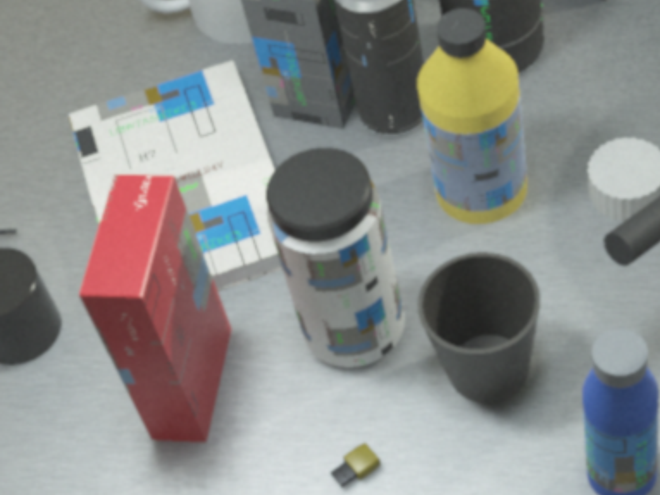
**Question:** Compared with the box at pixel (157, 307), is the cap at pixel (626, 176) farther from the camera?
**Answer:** yes

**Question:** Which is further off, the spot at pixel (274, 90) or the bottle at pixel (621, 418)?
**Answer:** the spot at pixel (274, 90)

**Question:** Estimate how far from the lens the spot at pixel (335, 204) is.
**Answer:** 36.3 inches

